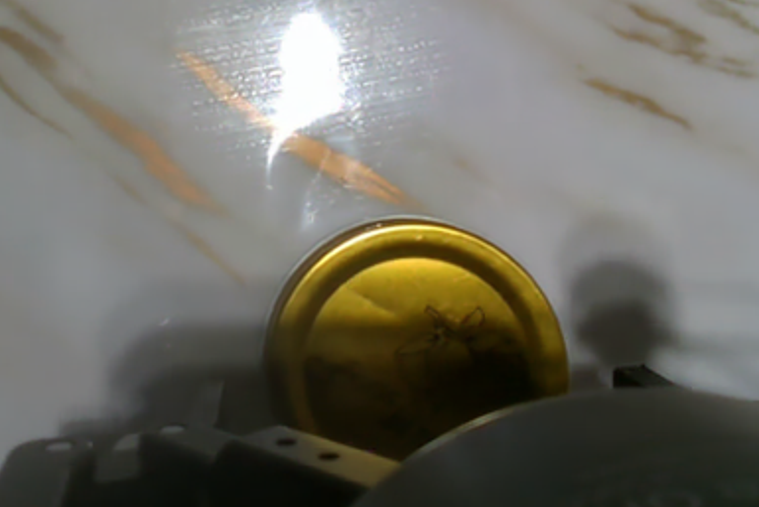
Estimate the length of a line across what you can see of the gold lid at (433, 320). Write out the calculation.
Actual size ≈ 6.6 cm
Edges: (273, 386), (532, 280)
Size in the image = √((532 - 273)² + (386 - 280)²) = 280 px
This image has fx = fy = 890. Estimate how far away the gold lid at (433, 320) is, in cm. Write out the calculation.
Depth = focal length · actual size / size in the image = 890 · 6.6 / 280 = 21.0 cm
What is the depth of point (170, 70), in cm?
22.3
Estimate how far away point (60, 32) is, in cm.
22.3
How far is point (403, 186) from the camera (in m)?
0.224
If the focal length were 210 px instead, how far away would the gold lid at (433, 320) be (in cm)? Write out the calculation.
Depth = focal length · actual size / size in the image = 210 · 6.6 / 280 = 5.0 cm
